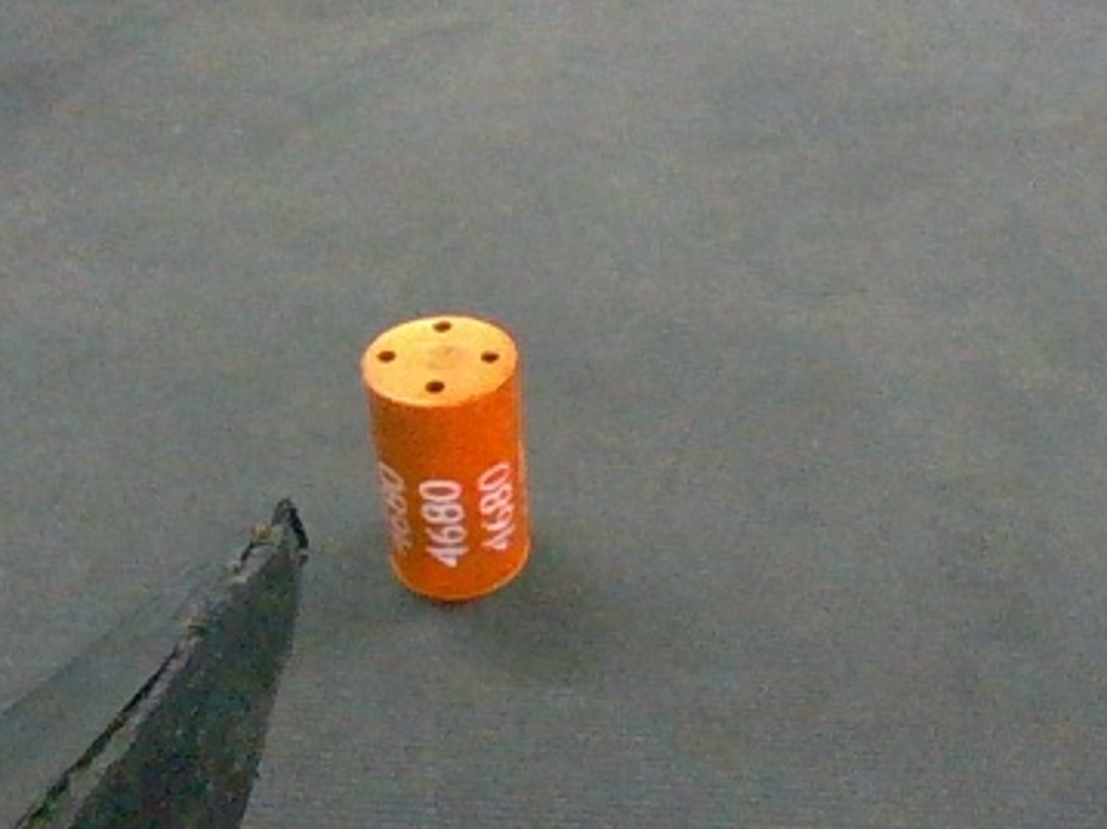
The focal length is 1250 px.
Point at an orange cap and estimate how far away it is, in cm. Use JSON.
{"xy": [448, 454], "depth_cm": 36.3}
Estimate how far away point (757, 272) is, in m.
0.580
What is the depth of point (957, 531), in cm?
43.0
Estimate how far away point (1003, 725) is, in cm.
36.1
